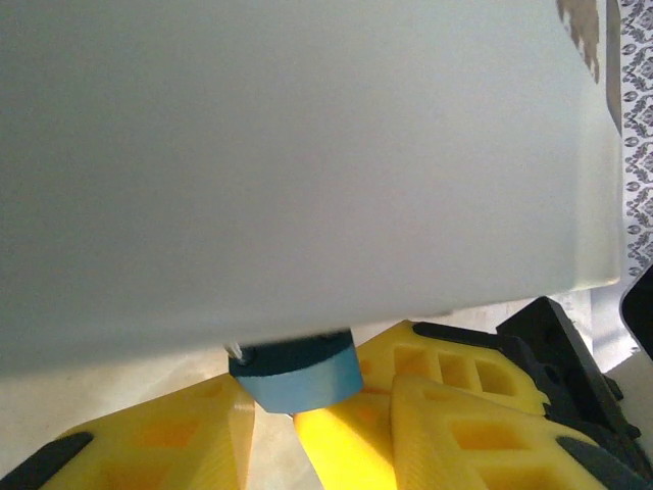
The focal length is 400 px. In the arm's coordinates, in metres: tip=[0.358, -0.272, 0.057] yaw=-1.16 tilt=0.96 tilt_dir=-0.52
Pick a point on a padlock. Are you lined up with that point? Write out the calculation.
Padlock: at (296, 376)
Going straight down, the gripper lands at: (218, 366)
Error right in the image: about -0.016 m, after correcting for the viewing angle (in raw pixels, the point is right of the landing spot)
Error up in the image: about 0.008 m, after correcting for the viewing angle (in raw pixels, the point is below the landing spot)
Image right, in the arm's axes = (cos(yaw), sin(yaw)) = (cos(-1.16), sin(-1.16)) = (0.399, -0.917)
Image up, in the arm's axes = (-sin(yaw), cos(yaw)) = (0.917, 0.399)
Move = error right * image right + error up * image up = -0.016 * (0.399, -0.917) + 0.008 * (0.917, 0.399) = (0.001, 0.018) m
Goal = tip + move = (0.358, -0.272) + (0.001, 0.018) = (0.359, -0.254) m
Length of the move = sqrt(0.001^2 + 0.018^2) = 0.018 m
Lined up (within 0.02 m)? 0.018 < 0.02, so yes
